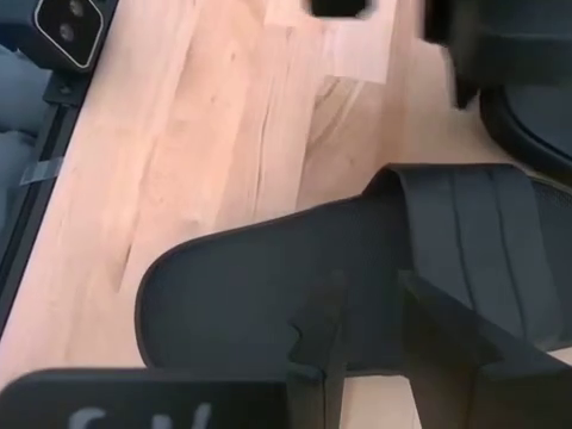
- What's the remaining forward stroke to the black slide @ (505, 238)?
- About 7.4cm
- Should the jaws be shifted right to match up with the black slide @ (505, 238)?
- Yes
